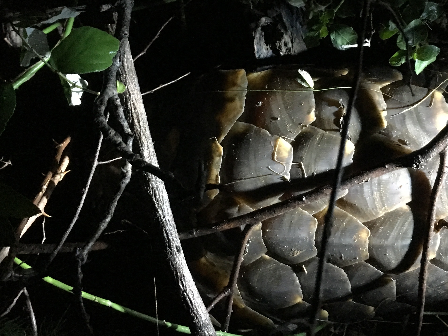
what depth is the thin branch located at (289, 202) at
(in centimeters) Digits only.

34.2

